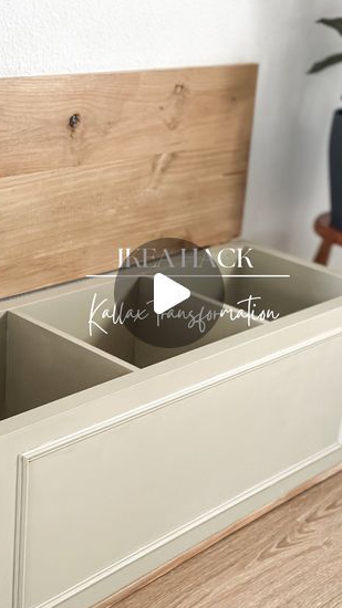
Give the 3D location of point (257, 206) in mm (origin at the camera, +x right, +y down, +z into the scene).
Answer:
(240, -272, 2531)

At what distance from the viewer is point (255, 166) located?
2.46 metres

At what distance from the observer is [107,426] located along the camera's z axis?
1525 millimetres

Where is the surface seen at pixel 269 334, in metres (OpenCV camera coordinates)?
(0.20, 0.06, 1.82)

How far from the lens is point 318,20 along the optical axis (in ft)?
7.74

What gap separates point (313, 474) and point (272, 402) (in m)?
0.33

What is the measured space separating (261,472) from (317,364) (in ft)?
0.86

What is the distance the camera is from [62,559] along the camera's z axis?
155 cm

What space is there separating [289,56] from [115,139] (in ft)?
2.24

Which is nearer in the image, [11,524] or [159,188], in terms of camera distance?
[11,524]

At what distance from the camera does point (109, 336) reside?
2.08 meters

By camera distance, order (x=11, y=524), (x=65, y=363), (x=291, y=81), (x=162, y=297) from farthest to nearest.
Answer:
1. (x=291, y=81)
2. (x=162, y=297)
3. (x=65, y=363)
4. (x=11, y=524)

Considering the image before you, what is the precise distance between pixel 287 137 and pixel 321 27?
12.2 inches

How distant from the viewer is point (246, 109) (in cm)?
230

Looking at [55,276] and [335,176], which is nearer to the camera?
[55,276]

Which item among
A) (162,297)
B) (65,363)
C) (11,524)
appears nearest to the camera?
(11,524)

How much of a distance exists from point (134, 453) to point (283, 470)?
0.53 metres

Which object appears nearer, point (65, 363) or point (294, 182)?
point (65, 363)

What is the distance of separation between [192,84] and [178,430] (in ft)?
2.85

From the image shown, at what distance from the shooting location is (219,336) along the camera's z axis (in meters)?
1.97

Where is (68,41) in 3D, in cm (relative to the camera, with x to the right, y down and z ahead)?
(-21, -53, 183)

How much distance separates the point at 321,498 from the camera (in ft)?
6.90

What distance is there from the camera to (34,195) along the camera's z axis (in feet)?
6.07
